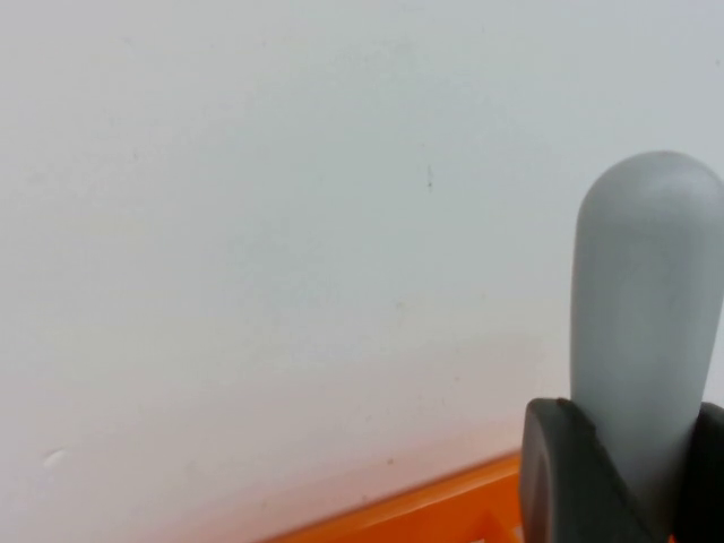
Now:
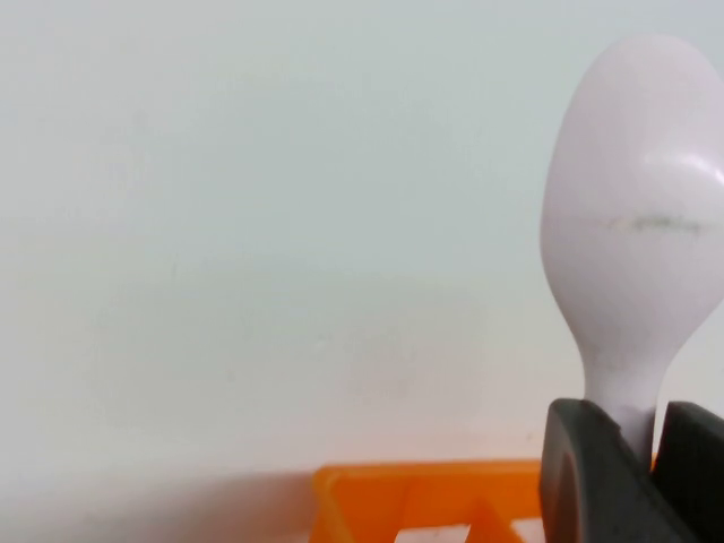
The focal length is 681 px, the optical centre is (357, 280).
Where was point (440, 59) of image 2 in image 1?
[102, 71]
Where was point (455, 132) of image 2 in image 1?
[163, 151]
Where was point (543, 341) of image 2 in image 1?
[386, 345]
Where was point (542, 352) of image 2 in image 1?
[390, 358]
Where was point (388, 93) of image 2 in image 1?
[51, 131]
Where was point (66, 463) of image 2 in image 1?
out of view
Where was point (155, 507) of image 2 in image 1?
out of view
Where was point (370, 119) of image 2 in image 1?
[41, 169]
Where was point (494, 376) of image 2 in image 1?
[342, 400]
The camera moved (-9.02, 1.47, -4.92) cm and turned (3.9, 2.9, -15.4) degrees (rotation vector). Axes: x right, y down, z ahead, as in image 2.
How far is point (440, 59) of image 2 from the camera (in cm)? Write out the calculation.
Match in image 1: (102, 71)
Lens distortion: small
Without the rotation = (102, 71) rotated by (-3.9, -2.9, 15.4) degrees = (127, 53)
Shift in x = 127 - 440 = -313 px
Pixels from centre = 127 - 357 = -230 px
Depth = (focal length * move right - pixels from centre * move ahead) / shift = (681 * (-9.02) - (-230) * (-4.92)) / (-313) = (-6142.62 - 1131.6) / (-313) = -7274.22 / (-313) = 23.2 cm
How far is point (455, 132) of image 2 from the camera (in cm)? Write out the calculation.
Match in image 1: (163, 151)
Lens distortion: small
Without the rotation = (163, 151) rotated by (-3.9, -2.9, 15.4) degrees = (164, 145)
Shift in x = 164 - 455 = -291 px
Pixels from centre = 164 - 357 = -193 px
Depth = (focal length * move right - pixels from centre * move ahead) / shift = (681 * (-9.02) - (-193) * (-4.92)) / (-291) = (-6142.62 - 949.56) / (-291) = -7092.18 / (-291) = 24.4 cm
